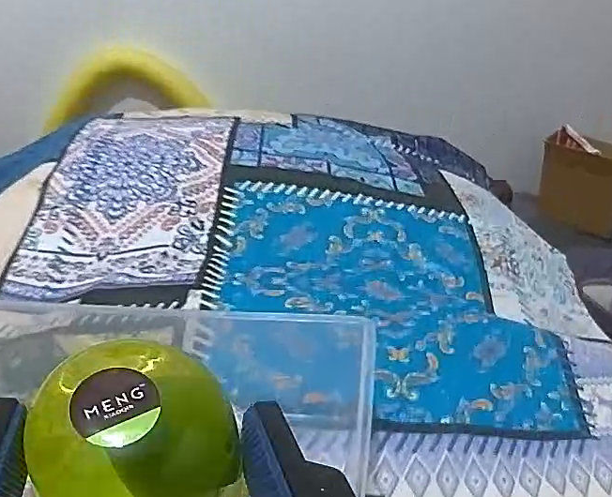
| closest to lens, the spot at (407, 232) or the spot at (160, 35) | The spot at (407, 232) |
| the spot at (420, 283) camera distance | 0.455 metres |
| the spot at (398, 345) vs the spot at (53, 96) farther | The spot at (53, 96) |
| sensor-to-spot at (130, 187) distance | 0.507 metres |
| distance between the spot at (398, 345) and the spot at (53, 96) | 1.243 metres |
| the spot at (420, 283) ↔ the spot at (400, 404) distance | 0.142 metres |
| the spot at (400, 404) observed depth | 0.332 metres |
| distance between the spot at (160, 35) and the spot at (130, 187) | 0.889 metres |
